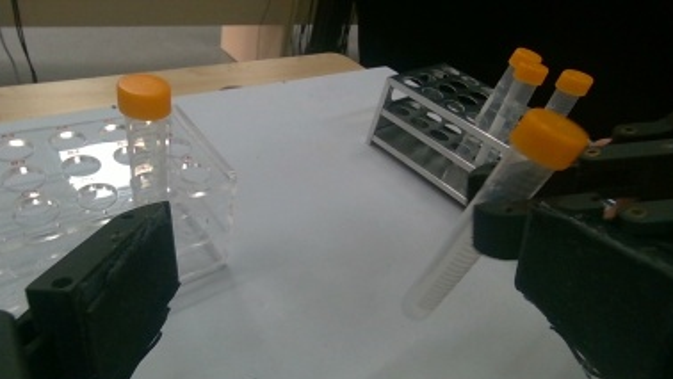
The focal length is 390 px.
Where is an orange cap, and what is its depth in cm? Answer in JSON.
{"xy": [145, 102], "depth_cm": 15.2}
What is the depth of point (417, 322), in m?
0.247
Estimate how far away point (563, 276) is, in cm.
7.7
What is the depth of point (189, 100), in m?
0.392
